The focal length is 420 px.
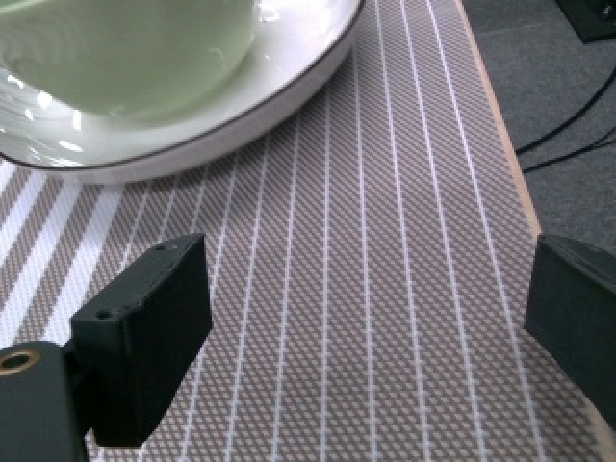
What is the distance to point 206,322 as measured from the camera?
0.317 feet

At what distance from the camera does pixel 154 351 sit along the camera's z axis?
0.073 metres

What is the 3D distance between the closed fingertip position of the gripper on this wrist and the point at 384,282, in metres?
0.019

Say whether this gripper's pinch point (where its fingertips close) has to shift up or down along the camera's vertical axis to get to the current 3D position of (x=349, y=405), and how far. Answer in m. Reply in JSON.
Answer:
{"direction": "down", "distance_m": 0.040}

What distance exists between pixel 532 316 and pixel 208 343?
0.092m

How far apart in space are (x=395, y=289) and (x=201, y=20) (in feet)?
0.364

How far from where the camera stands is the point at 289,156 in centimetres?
16.8

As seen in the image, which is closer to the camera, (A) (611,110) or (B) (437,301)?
(B) (437,301)

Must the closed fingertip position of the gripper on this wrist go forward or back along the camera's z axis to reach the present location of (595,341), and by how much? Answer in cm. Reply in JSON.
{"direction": "back", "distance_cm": 4.3}

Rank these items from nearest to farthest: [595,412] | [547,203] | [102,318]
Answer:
1. [102,318]
2. [595,412]
3. [547,203]

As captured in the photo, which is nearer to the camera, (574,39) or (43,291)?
(43,291)

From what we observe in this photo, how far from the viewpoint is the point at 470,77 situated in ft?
0.549

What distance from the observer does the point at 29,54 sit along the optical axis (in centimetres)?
13.6

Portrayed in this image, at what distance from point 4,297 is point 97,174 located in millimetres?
64

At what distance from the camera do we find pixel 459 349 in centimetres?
11.0

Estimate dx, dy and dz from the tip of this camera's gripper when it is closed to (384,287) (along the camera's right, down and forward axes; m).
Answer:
(0.007, 0.011, 0.014)

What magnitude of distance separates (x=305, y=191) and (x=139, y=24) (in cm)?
7.5

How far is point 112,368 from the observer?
0.067m

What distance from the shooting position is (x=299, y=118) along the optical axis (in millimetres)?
179

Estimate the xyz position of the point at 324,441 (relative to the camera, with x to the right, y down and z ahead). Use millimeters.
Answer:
(4, 54, 107)

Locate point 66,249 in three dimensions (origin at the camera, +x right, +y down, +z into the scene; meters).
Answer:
(-0.095, 0.007, 0.171)

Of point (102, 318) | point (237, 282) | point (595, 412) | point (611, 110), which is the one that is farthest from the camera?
point (611, 110)

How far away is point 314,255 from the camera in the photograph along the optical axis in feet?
0.456

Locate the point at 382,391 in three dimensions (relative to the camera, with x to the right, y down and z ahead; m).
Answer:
(0.020, 0.042, 0.109)

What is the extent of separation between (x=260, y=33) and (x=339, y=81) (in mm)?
61
